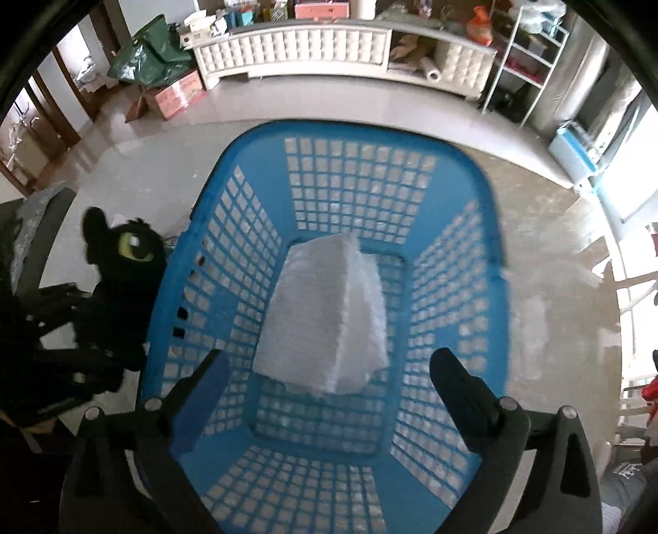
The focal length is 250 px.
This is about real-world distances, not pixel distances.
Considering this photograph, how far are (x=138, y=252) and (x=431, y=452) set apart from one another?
0.705 feet

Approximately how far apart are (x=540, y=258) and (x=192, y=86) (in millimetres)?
1779

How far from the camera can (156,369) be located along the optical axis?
0.313 ft

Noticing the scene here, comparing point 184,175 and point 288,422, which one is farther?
point 184,175

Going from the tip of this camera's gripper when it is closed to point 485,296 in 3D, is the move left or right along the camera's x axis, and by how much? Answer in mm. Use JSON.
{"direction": "right", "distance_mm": 81}

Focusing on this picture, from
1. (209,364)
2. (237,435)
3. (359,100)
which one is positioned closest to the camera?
(209,364)

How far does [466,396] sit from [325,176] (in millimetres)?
183

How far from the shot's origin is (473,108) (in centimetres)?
104.4

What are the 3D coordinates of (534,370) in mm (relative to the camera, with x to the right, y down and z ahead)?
(227, 101, 201)

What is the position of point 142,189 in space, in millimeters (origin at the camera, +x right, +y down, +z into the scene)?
(-305, -149, 302)

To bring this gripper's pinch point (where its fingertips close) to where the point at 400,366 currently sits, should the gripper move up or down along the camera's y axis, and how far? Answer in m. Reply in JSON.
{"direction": "down", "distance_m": 0.037}

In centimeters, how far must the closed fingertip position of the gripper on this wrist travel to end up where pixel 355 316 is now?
4.8

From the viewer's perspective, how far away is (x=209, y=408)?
78 mm

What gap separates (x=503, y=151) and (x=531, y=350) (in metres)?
1.22

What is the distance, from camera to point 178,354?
0.381ft

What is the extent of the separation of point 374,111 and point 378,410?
122.1 centimetres

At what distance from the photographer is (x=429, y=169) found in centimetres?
16.4

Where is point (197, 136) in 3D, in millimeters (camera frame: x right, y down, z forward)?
(-232, -250, 335)

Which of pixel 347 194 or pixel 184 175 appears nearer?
pixel 347 194

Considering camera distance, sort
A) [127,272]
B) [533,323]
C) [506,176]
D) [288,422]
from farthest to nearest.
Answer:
1. [506,176]
2. [533,323]
3. [288,422]
4. [127,272]

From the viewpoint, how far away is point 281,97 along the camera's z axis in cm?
103.3

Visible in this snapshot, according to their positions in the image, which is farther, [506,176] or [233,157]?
[506,176]

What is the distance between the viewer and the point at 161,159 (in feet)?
1.06

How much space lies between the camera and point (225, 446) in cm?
14.2

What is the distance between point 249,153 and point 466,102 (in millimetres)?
1596

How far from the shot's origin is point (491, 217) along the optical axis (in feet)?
0.39

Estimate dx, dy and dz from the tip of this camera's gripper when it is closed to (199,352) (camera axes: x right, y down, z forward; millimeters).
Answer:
(-80, 6, 1)
